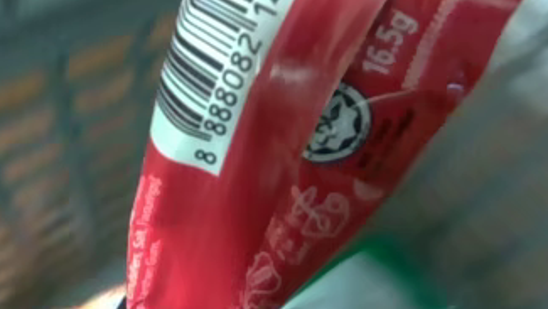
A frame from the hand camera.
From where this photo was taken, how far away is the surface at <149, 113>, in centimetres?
25.2
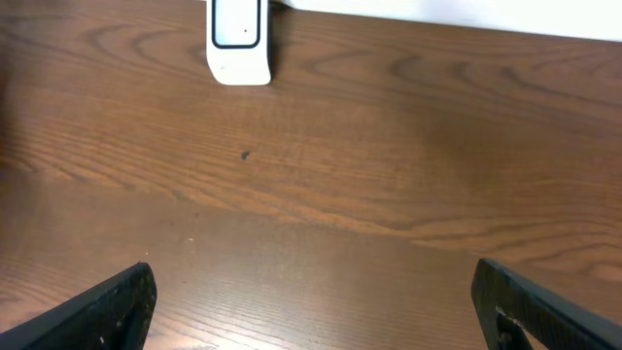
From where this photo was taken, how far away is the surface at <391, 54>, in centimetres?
49.5
